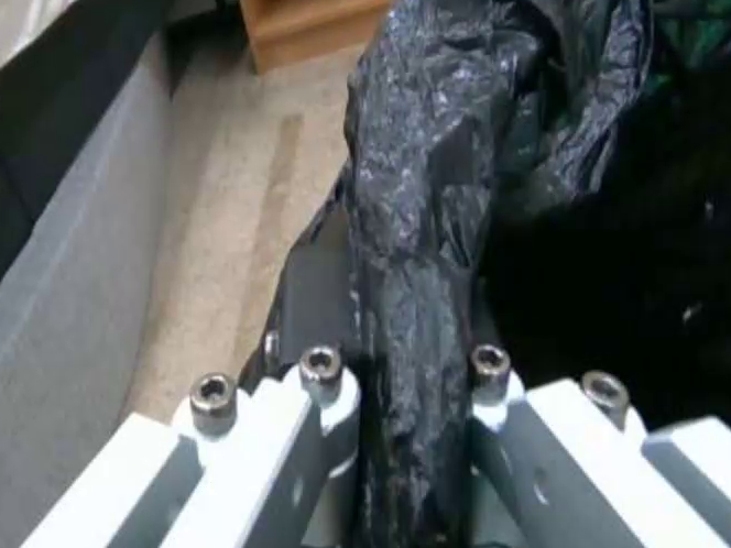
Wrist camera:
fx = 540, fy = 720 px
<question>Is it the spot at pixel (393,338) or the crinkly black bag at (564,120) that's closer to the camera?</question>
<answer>spot at pixel (393,338)</answer>
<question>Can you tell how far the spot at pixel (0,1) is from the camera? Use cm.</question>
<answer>42.0</answer>
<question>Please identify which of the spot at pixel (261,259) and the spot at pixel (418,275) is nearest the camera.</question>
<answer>spot at pixel (418,275)</answer>
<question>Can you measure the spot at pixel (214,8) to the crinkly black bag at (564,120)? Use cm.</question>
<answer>145.3</answer>
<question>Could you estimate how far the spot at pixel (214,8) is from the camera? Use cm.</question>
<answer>142.3</answer>
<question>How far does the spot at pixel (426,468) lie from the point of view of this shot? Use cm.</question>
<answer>9.3</answer>
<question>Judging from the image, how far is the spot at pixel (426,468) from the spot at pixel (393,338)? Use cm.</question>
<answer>1.8</answer>
